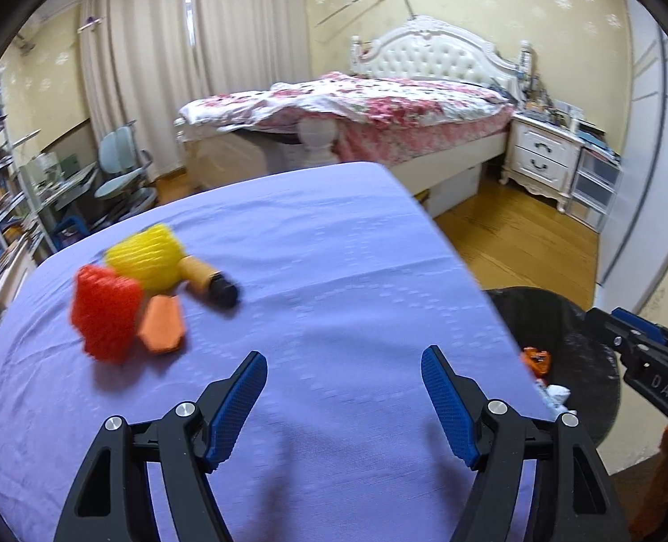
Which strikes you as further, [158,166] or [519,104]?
[158,166]

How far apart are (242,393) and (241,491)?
7.1 cm

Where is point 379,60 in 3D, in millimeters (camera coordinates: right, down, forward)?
(442, -2172, 2172)

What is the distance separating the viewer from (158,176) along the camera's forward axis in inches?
89.37

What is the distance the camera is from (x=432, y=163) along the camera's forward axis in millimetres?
1018

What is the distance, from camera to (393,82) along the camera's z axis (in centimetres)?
159.4

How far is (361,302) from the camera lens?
0.188m

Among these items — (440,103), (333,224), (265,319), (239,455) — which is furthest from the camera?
(440,103)

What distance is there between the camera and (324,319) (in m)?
0.180

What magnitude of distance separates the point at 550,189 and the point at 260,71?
2.947 meters

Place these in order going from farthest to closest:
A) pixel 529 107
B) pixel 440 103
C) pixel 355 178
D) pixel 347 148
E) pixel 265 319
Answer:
1. pixel 529 107
2. pixel 440 103
3. pixel 347 148
4. pixel 355 178
5. pixel 265 319

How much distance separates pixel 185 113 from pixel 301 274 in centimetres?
188.7

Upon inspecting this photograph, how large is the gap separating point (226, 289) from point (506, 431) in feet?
0.618

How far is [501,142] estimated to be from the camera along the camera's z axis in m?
1.439

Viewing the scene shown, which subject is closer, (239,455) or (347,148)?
(239,455)

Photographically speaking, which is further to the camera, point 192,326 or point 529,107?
point 529,107

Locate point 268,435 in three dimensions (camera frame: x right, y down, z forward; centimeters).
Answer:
(-3.6, 8.8, 12.4)

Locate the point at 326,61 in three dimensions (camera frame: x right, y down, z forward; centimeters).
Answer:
(-11.7, -265.3, 270.3)

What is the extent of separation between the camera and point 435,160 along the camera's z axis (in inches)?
40.07

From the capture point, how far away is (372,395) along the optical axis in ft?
0.449

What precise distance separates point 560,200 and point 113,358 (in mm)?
2158

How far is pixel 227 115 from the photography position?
88.1cm

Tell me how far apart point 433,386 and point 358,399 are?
0.185 ft
